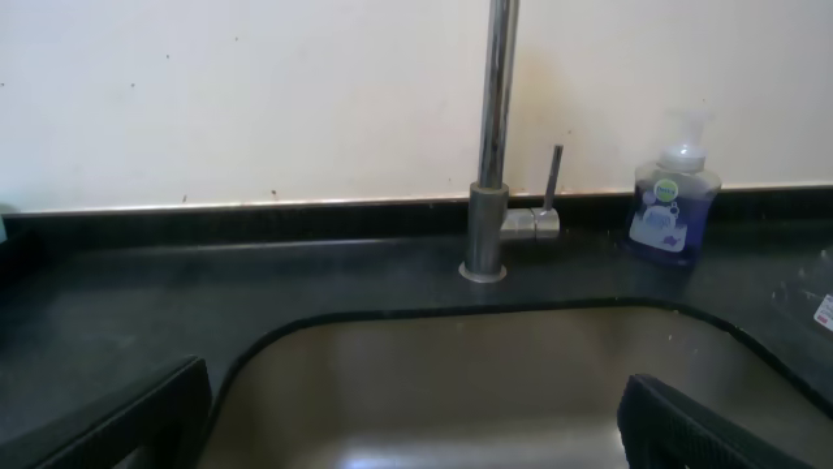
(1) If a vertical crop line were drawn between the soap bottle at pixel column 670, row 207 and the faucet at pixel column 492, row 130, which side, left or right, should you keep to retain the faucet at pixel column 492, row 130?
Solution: Left.
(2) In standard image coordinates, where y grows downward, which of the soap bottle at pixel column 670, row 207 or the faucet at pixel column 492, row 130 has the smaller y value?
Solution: The faucet.
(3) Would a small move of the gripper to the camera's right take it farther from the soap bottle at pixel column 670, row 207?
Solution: No.
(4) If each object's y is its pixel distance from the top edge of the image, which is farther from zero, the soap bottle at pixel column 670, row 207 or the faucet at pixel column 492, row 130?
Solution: The soap bottle.
